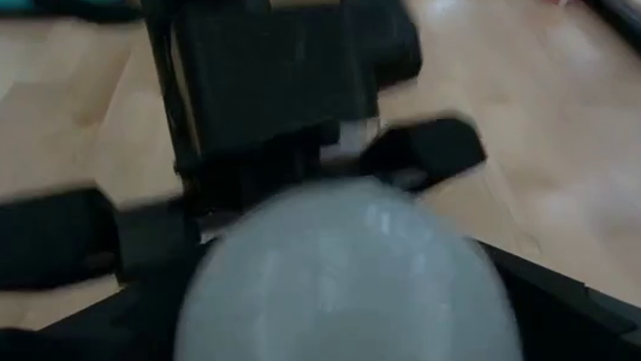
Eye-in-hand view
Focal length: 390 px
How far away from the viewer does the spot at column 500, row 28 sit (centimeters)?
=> 43.4
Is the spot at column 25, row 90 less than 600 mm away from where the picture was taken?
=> yes
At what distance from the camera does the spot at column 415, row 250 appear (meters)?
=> 0.069
